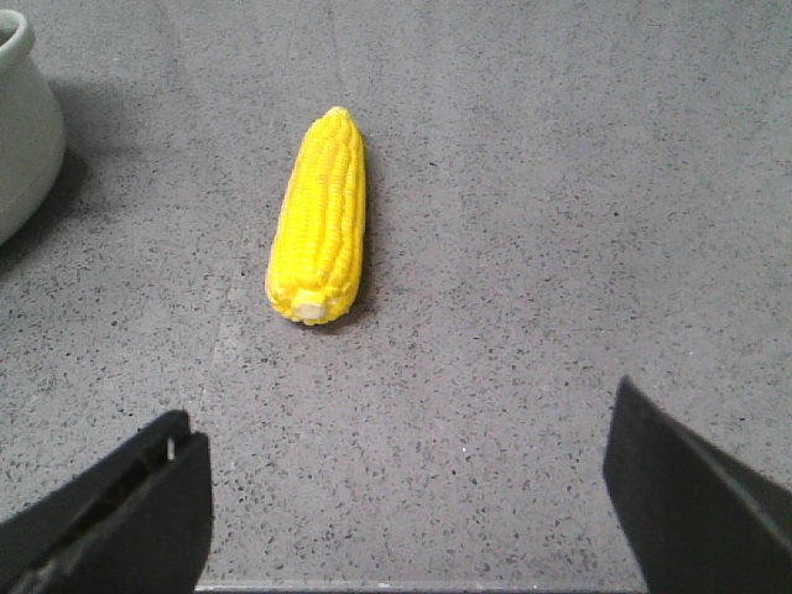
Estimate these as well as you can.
What's the distance from the claw tips to the corn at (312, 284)?
A: 20.2 cm B: 10.0 cm
A
